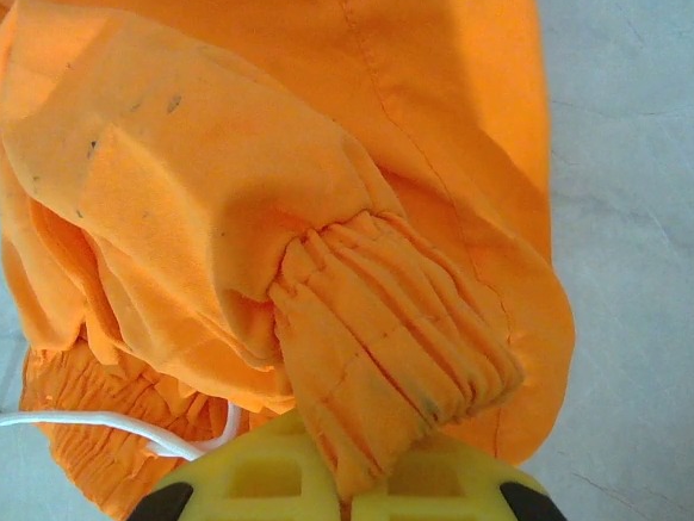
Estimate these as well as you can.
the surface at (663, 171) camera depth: 8 inches.
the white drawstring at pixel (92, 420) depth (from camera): 6 inches.
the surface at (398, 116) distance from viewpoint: 7 inches.
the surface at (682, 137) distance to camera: 8 inches.
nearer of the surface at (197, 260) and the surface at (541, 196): The surface at (197, 260).
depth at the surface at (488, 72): 8 inches.
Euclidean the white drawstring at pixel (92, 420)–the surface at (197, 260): 4 inches.
